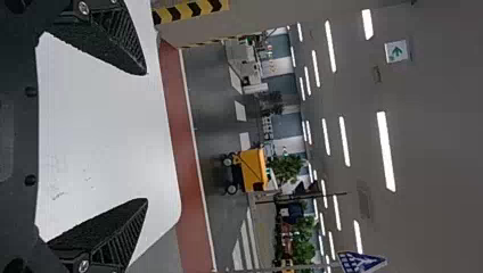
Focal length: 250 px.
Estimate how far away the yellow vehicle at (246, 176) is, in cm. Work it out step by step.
Physical span ≈ 72.1 cm
Edge pixels: (243, 151), (248, 192)
Span in pixels = √((248 - 243)² + (192 - 151)²) = 41 px
Depth = focal length × physical span / span in pixels = 250 × 72.1 / 41 = 439.6 cm
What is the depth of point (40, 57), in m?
0.287
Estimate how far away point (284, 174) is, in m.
9.097
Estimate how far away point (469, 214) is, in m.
2.285
